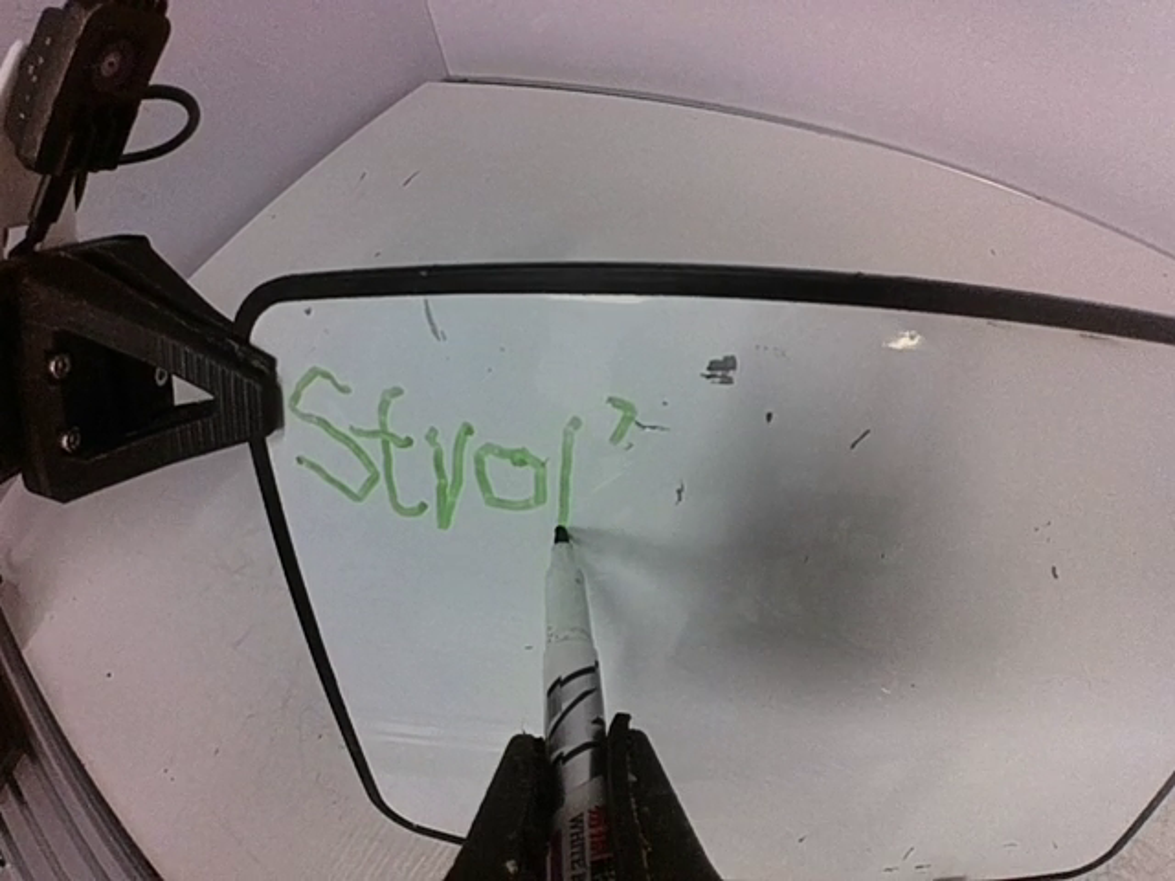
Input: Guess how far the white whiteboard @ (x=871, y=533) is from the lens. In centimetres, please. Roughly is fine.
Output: The camera is 12 centimetres from the white whiteboard @ (x=871, y=533).
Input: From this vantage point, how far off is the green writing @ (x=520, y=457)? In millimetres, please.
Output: I'd estimate 135 millimetres.
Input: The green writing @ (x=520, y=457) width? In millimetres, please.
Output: About 16 millimetres.
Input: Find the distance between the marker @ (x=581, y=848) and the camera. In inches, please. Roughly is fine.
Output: That's 3 inches.
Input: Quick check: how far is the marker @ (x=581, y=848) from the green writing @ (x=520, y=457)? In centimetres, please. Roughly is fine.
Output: About 8 centimetres apart.
